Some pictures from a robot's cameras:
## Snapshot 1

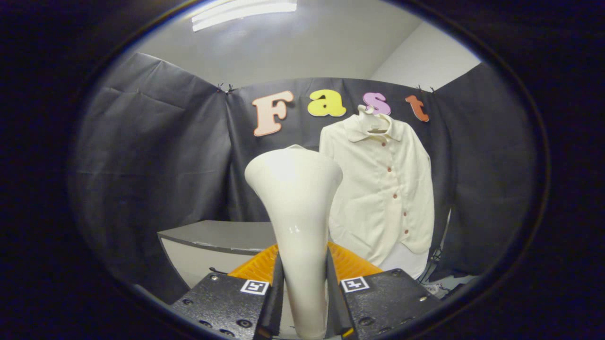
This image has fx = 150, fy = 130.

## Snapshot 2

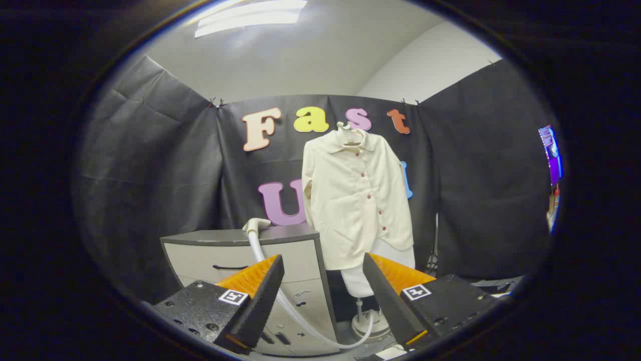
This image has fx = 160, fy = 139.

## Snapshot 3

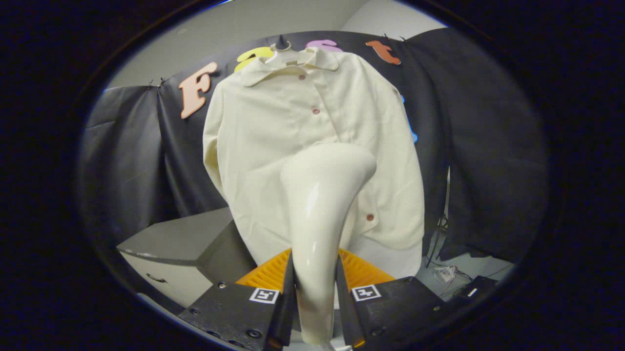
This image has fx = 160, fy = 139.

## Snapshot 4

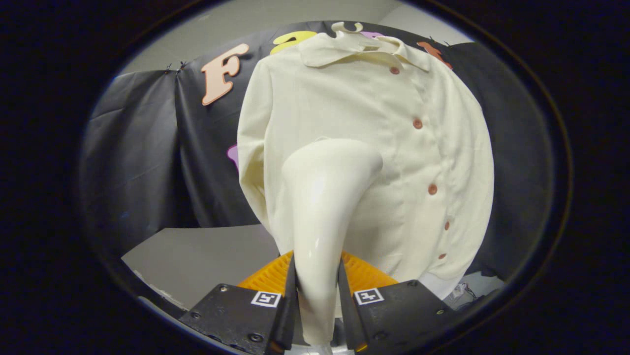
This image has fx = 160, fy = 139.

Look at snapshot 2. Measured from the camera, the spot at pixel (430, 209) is 108 centimetres away.
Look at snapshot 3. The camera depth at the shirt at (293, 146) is 27 centimetres.
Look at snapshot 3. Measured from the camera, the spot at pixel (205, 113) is 53 centimetres away.
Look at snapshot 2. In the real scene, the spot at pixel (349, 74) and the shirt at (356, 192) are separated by 236 centimetres, point to point.
